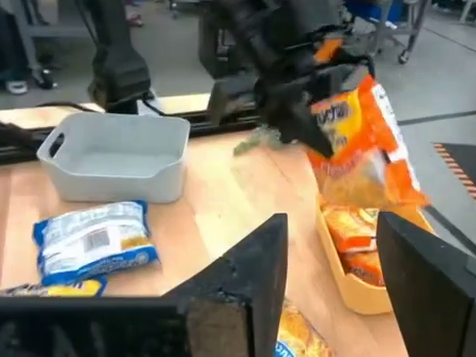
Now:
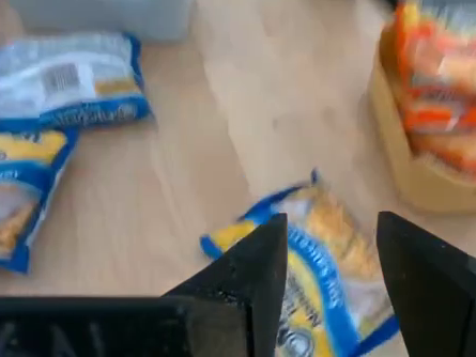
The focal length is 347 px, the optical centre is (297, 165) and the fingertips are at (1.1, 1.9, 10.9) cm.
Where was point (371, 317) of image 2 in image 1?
out of view
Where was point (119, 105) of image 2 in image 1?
[136, 254]
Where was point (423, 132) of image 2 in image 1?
[352, 252]
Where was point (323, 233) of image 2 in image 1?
[288, 337]
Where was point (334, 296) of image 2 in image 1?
out of view
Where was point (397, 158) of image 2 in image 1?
[337, 273]
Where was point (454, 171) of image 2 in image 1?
[374, 280]
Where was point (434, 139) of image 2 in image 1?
[360, 257]
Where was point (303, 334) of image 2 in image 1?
out of view
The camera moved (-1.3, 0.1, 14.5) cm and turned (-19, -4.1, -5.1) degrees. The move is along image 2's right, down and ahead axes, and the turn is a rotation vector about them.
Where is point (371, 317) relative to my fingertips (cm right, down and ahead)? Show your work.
Same point in image 1: out of view, so can't triangulate
Depth: about 24.1 cm
Right of the camera: about 5.2 cm
Down from the camera: about 10.7 cm
From the fingertips = (right, down, depth) - fingertips = (5.2, 10.7, 24.1) - (1.1, 1.9, 10.9) = (4.1, 8.8, 13.2) cm
Would the fingertips close on that exact spot? no
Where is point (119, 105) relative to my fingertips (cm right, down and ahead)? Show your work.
Same point in image 1: (136, 254)
Lens distortion: small
Corrected for the turn = (136, 254) rotated by (19, 4.1, 5.1) degrees = (167, 123)
Parallax in x = 167 - 119 = 48 px
Pixels from centre = 167 - 297 = -130 px
Depth = (focal length * move right - pixels from centre * move ahead) / parallax = (347 * (-1.3) - (-130) * 14.5) / 48 = (-451.1 - (-1885)) / 48 = 1433.9 / 48 = 29.9 cm
Right of the camera = (x - centre x) * depth / focal length = (119 - 297) * 29.9 / 347 = -15.3 cm
Down from the camera = (y - centre y) * depth / focal length = (105 - 165) * 29.9 / 347 = -5.2 cm
From the fingertips = (right, down, depth) - fingertips = (-15.3, -5.2, 29.9) - (1.1, 1.9, 10.9) = (-16.4, -7.1, 19.0) cm
Would the fingertips close on that exact spot? no
